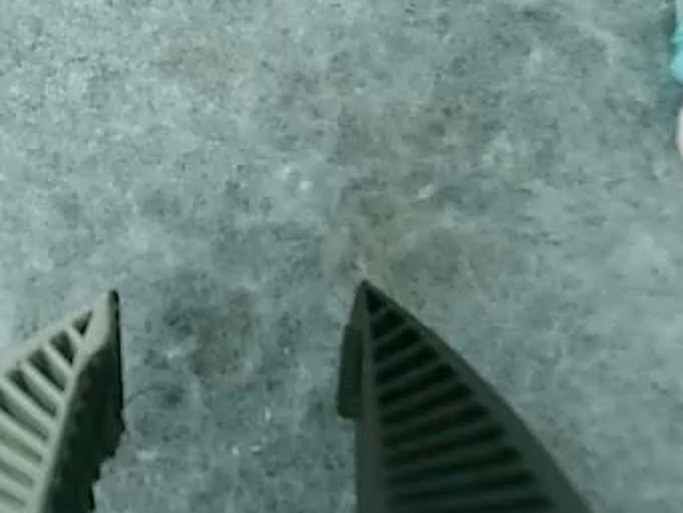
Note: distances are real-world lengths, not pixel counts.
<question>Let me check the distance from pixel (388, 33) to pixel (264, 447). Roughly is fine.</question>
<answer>3 in</answer>
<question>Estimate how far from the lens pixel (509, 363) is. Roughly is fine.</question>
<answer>6 in</answer>
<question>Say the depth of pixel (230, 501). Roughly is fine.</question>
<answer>6 in</answer>
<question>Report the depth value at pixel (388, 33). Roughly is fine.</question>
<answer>7 in</answer>
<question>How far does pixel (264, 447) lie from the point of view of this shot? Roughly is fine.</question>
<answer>6 in</answer>
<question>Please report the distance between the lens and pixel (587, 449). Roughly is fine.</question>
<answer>6 in</answer>
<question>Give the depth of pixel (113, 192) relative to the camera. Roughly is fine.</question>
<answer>6 in</answer>
